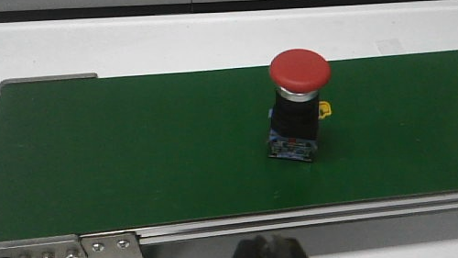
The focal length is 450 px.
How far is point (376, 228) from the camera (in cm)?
38.5
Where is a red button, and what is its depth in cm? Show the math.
Position in the image: (298, 71)
Opposite edges: (269, 71), (330, 71)
Size in pixels = 330 - 269 = 61 px
Actual size ≈ 3.9 cm
Depth = focal length · actual size / size in pixels = 450 · 3.9 / 61 = 28.8 cm
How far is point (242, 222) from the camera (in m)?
0.305
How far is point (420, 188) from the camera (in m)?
0.320
